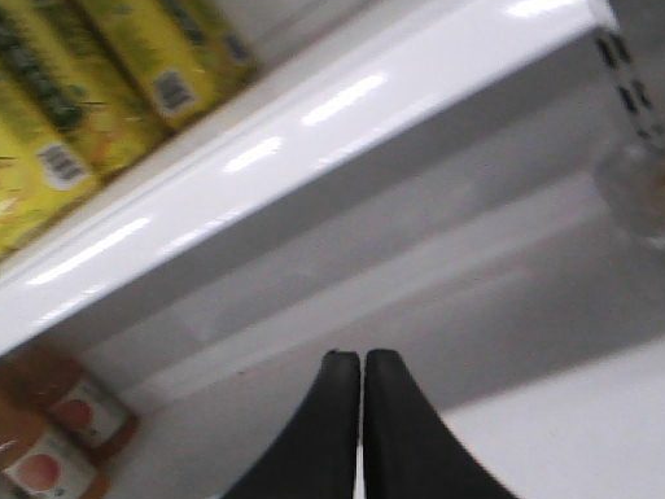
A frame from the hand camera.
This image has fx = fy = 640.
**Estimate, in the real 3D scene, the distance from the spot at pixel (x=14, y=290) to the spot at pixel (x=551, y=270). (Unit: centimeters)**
44.6 centimeters

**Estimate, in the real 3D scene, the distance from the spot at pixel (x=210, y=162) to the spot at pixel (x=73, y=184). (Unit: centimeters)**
14.7 centimeters

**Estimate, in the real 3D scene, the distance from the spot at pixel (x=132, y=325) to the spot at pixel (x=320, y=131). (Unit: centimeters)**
60.4 centimeters

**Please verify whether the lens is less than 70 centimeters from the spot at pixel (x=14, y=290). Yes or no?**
Yes

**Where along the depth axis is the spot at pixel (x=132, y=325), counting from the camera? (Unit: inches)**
30.7 inches

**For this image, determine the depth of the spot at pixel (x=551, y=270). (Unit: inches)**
23.3 inches

